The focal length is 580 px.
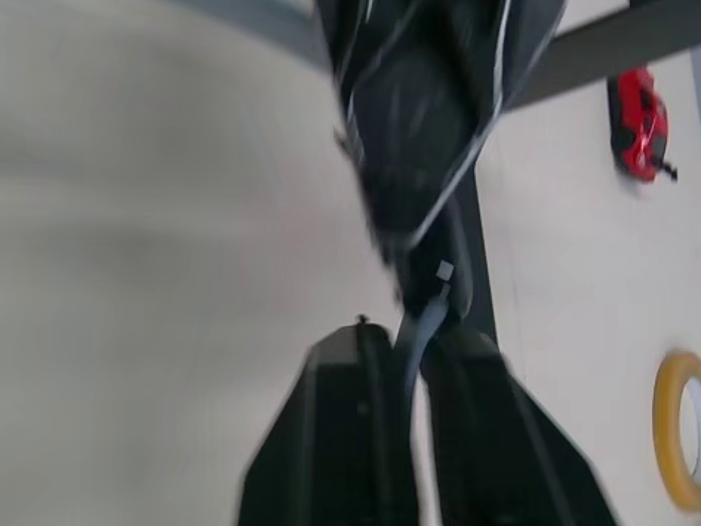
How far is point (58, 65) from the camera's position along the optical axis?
5.64 inches

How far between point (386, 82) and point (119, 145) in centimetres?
10.1

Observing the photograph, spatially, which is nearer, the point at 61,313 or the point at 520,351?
the point at 61,313

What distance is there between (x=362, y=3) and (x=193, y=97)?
0.355 ft

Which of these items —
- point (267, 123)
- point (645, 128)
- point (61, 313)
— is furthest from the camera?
point (645, 128)

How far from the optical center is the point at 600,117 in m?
0.416

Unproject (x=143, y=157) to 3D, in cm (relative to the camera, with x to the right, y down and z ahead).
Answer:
(-5.6, -2.8, 15.6)

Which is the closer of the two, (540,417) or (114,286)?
(540,417)

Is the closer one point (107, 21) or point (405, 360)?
point (405, 360)

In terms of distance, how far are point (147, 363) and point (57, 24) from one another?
89 mm

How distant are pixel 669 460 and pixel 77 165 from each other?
40.8 centimetres

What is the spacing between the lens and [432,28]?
74mm

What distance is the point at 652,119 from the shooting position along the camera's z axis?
16.32 inches

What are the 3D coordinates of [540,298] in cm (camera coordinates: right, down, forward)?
(10.0, 1.9, 30.9)

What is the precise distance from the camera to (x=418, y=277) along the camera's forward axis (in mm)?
82

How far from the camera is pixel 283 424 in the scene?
7.0cm

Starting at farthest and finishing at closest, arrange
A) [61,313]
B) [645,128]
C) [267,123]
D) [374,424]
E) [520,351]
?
[645,128]
[520,351]
[267,123]
[61,313]
[374,424]

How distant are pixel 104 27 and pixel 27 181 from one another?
5.0 centimetres

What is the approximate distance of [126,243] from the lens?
0.149 m

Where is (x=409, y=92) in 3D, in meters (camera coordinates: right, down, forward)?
(0.007, -0.021, 0.074)

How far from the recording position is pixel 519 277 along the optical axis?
297 millimetres

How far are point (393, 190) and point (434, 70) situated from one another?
0.052 feet

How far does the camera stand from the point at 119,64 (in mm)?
155
